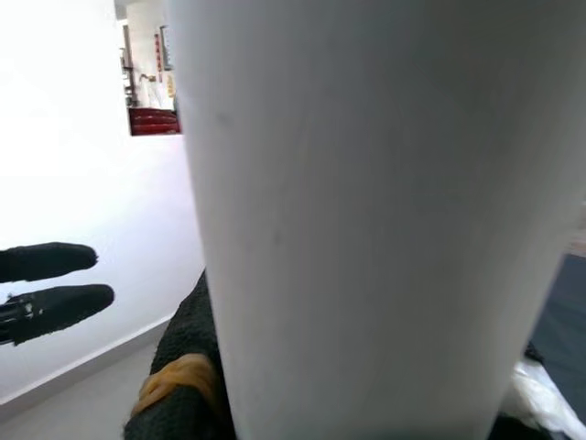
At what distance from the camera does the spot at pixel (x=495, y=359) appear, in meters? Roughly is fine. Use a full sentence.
The spot at pixel (x=495, y=359) has a depth from the camera of 0.06 metres.
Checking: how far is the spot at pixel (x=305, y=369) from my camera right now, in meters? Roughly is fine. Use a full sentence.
The spot at pixel (x=305, y=369) appears at a camera distance of 0.06 metres.
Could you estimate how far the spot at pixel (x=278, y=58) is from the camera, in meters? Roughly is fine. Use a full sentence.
The photo places the spot at pixel (x=278, y=58) at a depth of 0.05 metres.
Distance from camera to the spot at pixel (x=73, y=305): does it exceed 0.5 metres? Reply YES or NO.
NO
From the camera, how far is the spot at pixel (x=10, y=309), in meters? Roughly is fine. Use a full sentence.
From where the picture was taken, the spot at pixel (x=10, y=309) is about 0.25 metres away.
